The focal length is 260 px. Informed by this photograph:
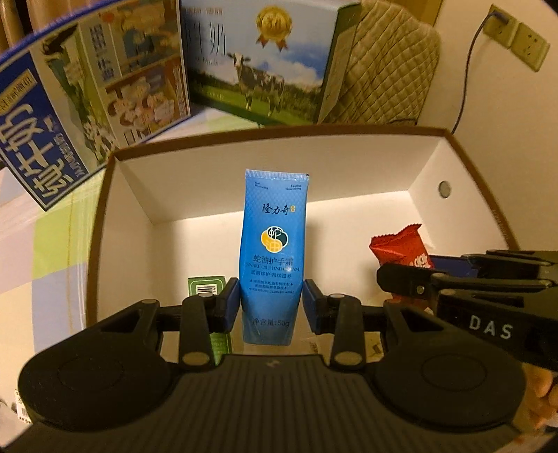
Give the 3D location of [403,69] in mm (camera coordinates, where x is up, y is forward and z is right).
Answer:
(363, 489, 312)

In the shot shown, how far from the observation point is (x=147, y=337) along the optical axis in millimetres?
68

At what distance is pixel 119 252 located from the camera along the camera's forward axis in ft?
0.58

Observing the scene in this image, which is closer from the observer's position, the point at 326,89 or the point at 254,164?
the point at 254,164

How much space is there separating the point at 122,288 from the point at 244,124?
30.1 cm

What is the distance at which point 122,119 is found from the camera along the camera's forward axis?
0.948ft

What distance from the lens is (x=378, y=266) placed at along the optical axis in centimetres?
27.3

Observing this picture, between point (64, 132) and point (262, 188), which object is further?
point (64, 132)

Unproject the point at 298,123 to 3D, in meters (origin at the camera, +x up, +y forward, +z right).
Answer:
(0.138, 0.348, 0.035)

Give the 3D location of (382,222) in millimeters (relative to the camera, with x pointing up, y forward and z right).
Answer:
(-2, 304, 136)

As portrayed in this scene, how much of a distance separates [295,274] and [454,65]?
70.8cm

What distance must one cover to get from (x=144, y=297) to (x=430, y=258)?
0.24 metres

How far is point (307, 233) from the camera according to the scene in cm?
28.8

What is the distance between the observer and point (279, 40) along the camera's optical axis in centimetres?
25.5

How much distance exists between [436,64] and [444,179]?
512mm

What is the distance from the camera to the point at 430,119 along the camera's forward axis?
61.6 centimetres

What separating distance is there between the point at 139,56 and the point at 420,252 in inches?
13.99

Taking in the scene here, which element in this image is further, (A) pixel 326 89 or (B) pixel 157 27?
(A) pixel 326 89

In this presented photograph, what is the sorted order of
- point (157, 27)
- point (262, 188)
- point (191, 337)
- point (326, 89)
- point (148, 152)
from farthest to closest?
point (326, 89), point (157, 27), point (148, 152), point (262, 188), point (191, 337)

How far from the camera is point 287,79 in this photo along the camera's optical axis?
0.976ft

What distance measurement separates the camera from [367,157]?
0.26m

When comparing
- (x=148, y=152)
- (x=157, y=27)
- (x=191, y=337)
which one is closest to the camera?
(x=191, y=337)

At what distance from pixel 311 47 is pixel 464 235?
27.6cm
